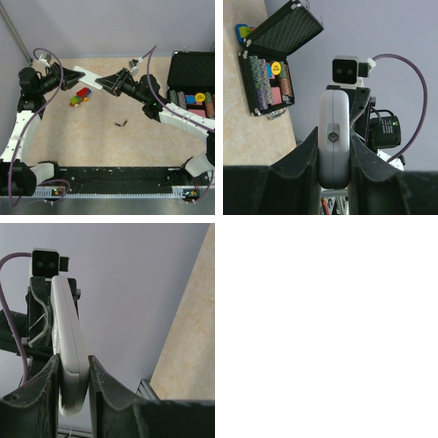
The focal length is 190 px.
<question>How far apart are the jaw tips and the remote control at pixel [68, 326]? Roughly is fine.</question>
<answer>3 centimetres</answer>
